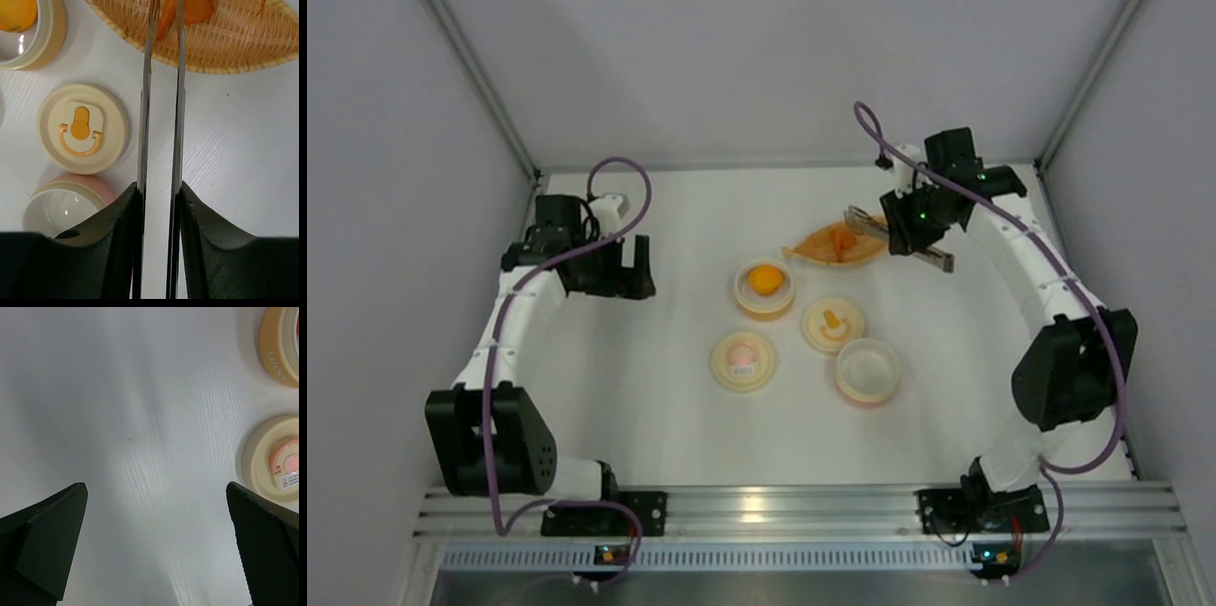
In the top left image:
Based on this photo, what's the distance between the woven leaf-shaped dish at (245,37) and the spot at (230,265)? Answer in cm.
Close to 28.2 centimetres.

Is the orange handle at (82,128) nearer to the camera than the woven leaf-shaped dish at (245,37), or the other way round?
The nearer one is the woven leaf-shaped dish.

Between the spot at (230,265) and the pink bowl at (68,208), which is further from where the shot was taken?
The pink bowl at (68,208) is more distant.

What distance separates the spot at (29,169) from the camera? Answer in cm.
Estimated at 35.4 centimetres.

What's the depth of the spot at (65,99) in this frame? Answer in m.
I'd estimate 0.308 metres.

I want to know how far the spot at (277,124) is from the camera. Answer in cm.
That's 29.3 centimetres.

